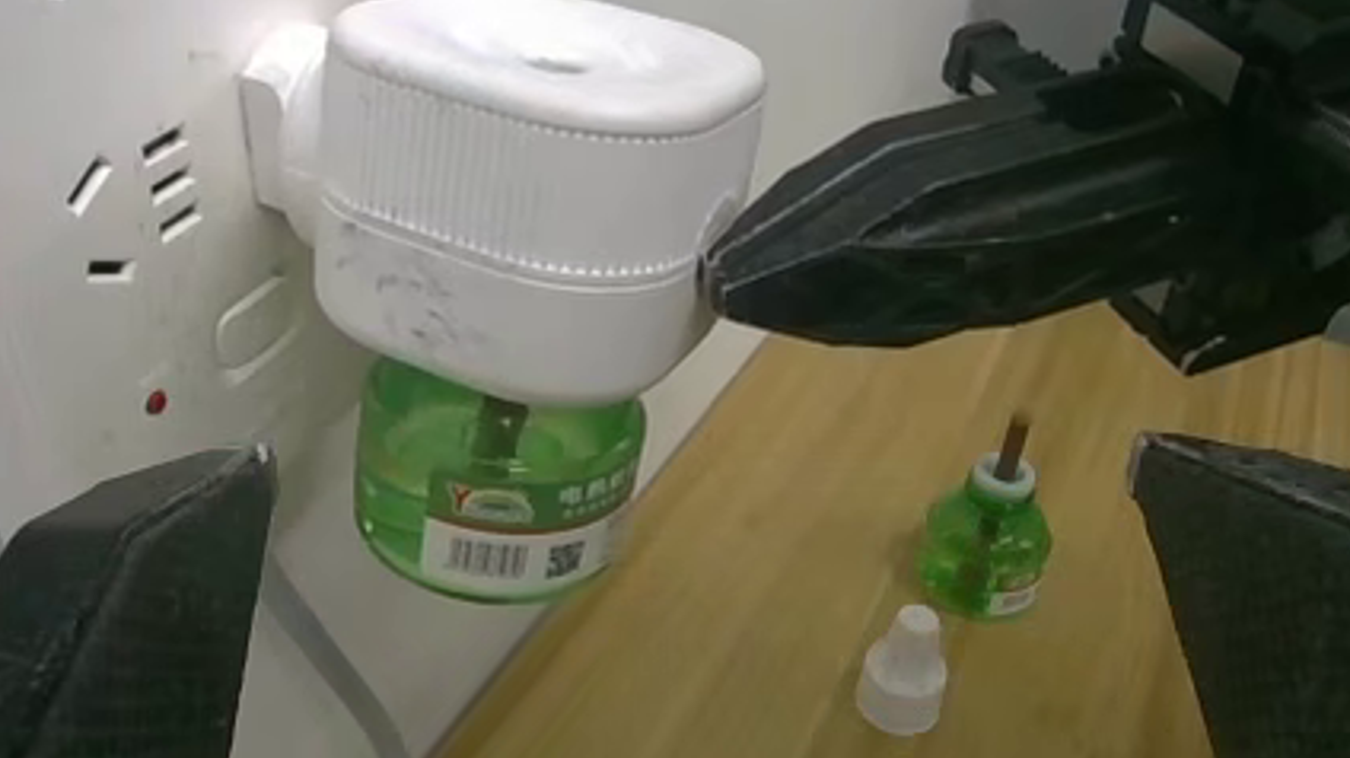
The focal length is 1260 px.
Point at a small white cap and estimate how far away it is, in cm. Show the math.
Location: (902, 686)
Endpoints: (902, 609), (902, 734)
Apparent span = 734 - 609 = 125 px
Actual span: about 3.9 cm
Distance = focal length * actual span / apparent span = 1260 * 3.9 / 125 = 39.3 cm
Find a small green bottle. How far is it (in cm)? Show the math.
Location: (985, 549)
Endpoints: (924, 539), (1039, 511)
Apparent span = sqrt((1039 - 924)^2 + (539 - 511)^2) = 118 px
Actual span: about 3.8 cm
Distance = focal length * actual span / apparent span = 1260 * 3.8 / 118 = 40.6 cm
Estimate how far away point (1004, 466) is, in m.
0.41
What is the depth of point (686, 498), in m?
0.47
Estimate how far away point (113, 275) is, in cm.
18.0
